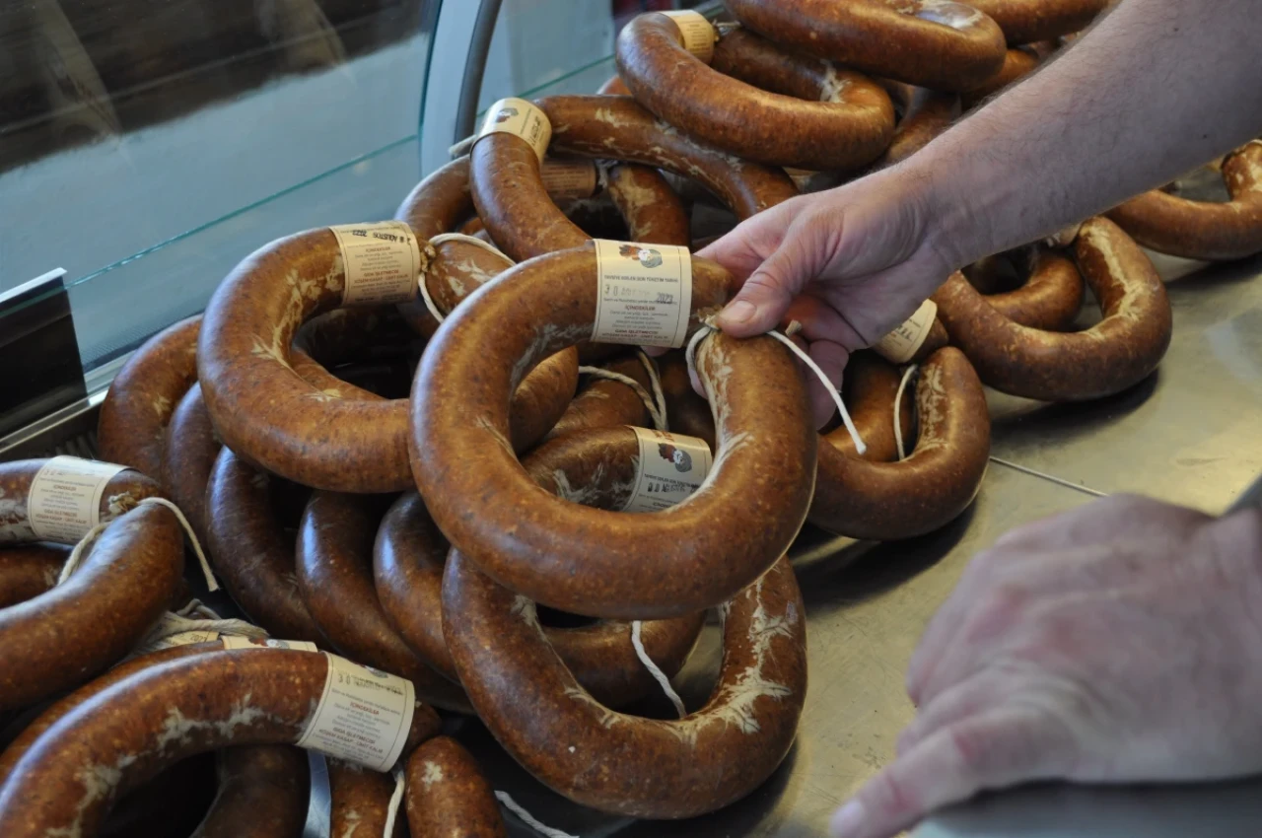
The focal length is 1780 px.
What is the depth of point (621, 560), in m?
0.69
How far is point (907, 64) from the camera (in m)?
0.98
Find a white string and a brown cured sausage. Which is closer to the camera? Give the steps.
White string: at (805, 360), depth ≈ 77.4 cm
Brown cured sausage: at (590, 536), depth ≈ 68.8 cm
Comparison: 68.8 < 77.4
Answer: brown cured sausage
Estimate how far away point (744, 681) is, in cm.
79.2
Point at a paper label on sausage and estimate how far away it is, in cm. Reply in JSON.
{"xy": [361, 716], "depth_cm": 74.9}
